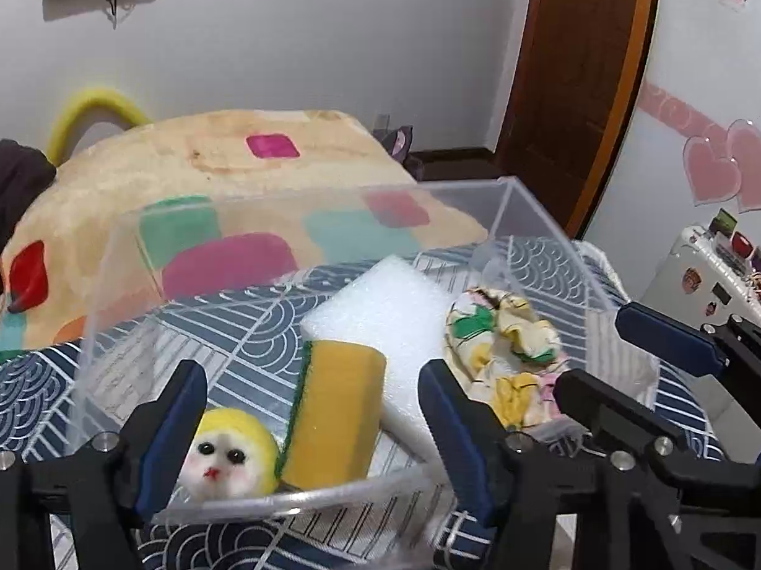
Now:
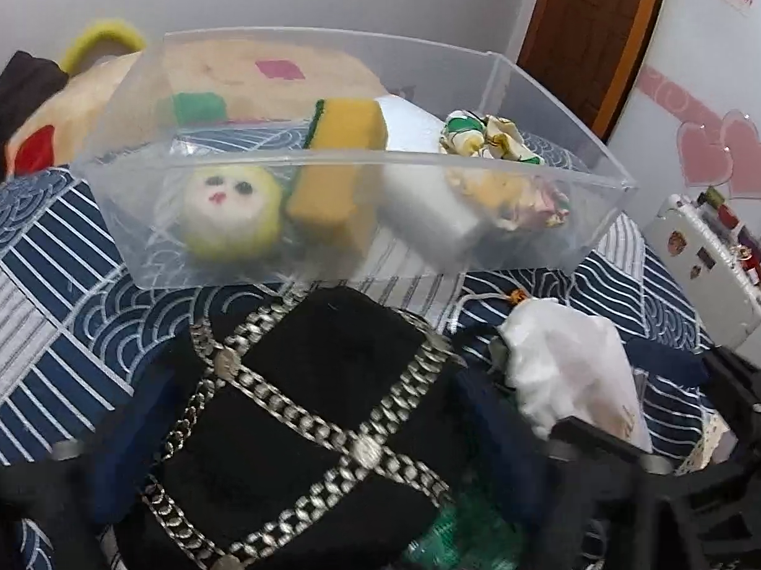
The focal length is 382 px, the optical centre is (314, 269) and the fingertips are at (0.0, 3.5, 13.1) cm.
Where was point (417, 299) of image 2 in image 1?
[418, 514]
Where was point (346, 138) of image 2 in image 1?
[338, 404]
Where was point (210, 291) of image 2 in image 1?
[220, 527]
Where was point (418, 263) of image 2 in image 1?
[418, 476]
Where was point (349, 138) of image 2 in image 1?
[342, 405]
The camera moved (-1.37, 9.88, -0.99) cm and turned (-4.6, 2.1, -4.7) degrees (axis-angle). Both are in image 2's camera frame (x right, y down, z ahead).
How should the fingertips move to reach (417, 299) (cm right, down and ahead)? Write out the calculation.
Match in image 1: (418, 514)
Lens distortion: too large to triangulate
Depth ≈ 17.6 cm
Right of the camera ≈ 4.9 cm
Down from the camera ≈ 1.4 cm
From the fingertips = (right, down, depth) − fingertips = (4.9, 1.4, 17.6) − (0.0, 3.5, 13.1) = (4.9, -2.1, 4.5) cm
Between the fingers? no
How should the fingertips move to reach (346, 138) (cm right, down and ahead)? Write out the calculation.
Match in image 1: (338, 404)
Lens distortion: small
Without the rotation = (338, 404) rotated by (4.6, -2.1, 4.7) degrees = (314, 371)
Parallax in y = 371 − 138 = 233 px
Pixels from centre = 371 − 269 = 102 px
Depth = (focal length × move down − pixels from centre × move ahead) / parallax = (382 × 9.88 − 102 × (-0.99)) / 233 = (3774.16 − (-100.98)) / 233 = 3875.14 / 233 = 16.6 cm
Right of the camera ≈ 1.4 cm
Down from the camera ≈ -6.0 cm
From the fingertips = (right, down, depth) − fingertips = (1.4, -6.0, 16.6) − (0.0, 3.5, 13.1) = (1.4, -9.5, 3.5) cm
Between the fingers? no
